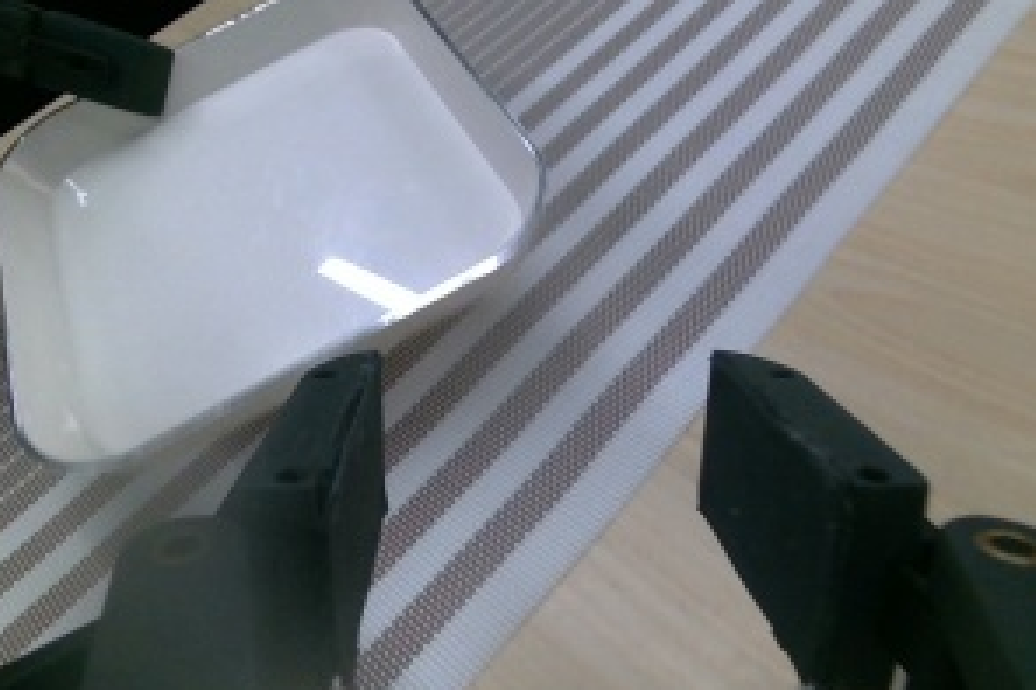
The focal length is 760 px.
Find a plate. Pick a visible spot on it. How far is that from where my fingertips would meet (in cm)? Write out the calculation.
Where the fingertips would meet: at (538, 407), depth ~ 11.2 cm
Plate: at (267, 229), depth ~ 23.3 cm
Forward = object depth - fingertip depth = 23.3 - 11.2 = 12.1 cm
Right of the fingertips ~ -7.3 cm
Down from the fingertips ~ -4.7 cm
Total distance = sqrt(forward**2 + right**2 + down**2) = sqrt(12.1**2 + (-7.3)**2 + (-4.7)**2) = 14.9 cm
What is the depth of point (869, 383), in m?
0.203
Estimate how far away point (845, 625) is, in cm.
7.3
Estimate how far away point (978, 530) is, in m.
0.069
